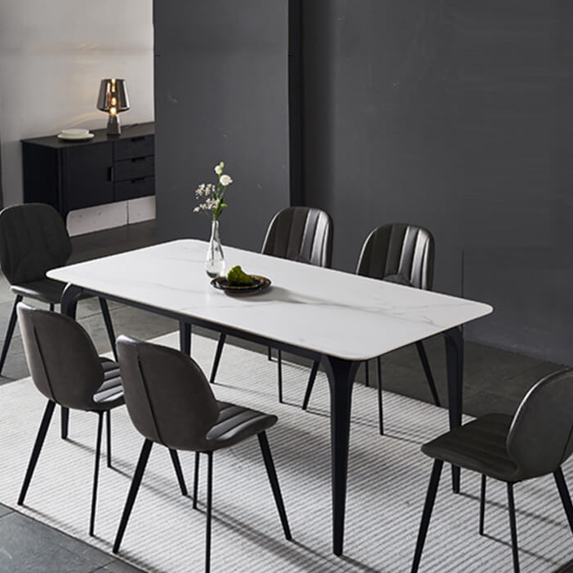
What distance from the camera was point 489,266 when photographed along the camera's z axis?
5606mm

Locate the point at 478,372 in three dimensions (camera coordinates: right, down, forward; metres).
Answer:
(0.93, 0.42, 5.33)

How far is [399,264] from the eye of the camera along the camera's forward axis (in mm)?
4807

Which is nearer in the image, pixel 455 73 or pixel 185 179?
pixel 455 73

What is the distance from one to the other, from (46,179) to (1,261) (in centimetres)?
268

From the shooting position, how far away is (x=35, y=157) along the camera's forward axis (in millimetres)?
7714

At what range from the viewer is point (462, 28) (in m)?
5.44

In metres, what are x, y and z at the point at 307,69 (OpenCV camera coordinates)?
(0.12, -1.21, 6.13)

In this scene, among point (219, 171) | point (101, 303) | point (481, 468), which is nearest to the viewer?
point (481, 468)

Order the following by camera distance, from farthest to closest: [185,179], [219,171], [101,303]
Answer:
[185,179]
[101,303]
[219,171]

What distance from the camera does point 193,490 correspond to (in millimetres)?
4011

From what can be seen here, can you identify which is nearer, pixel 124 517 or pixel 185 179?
pixel 124 517

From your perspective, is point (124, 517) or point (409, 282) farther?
point (409, 282)

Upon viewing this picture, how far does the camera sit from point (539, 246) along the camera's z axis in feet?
17.7

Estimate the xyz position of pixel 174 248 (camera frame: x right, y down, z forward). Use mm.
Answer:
(-504, -170, 4939)

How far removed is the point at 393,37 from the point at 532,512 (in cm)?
277

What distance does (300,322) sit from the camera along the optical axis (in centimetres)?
382

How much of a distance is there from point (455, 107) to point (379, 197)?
0.68 metres

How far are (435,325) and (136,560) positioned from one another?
4.16 feet

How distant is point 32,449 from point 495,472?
6.63 ft

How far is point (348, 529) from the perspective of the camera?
3793 mm

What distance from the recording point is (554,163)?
5271 mm

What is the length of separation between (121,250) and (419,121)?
9.34 ft
